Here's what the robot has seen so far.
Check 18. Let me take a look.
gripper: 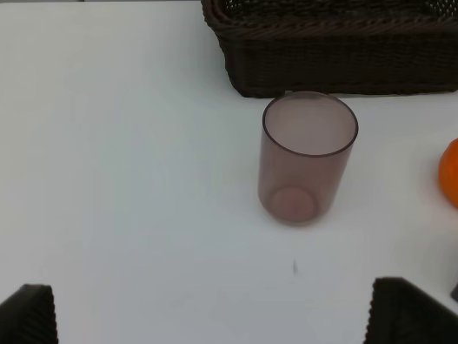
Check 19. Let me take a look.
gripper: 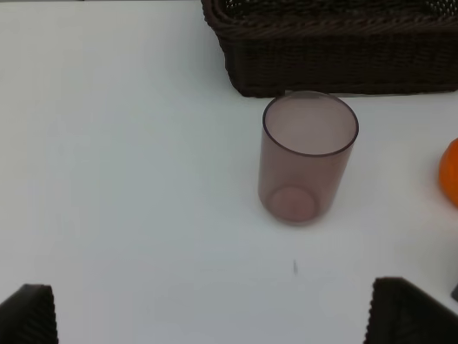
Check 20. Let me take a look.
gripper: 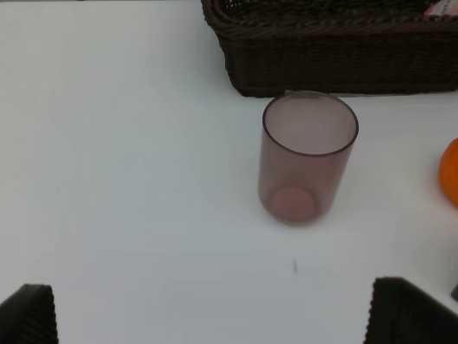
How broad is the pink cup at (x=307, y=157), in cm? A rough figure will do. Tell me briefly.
The breadth of the pink cup at (x=307, y=157) is about 6 cm.
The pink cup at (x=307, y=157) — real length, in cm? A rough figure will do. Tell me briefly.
The physical length of the pink cup at (x=307, y=157) comes to roughly 11 cm.
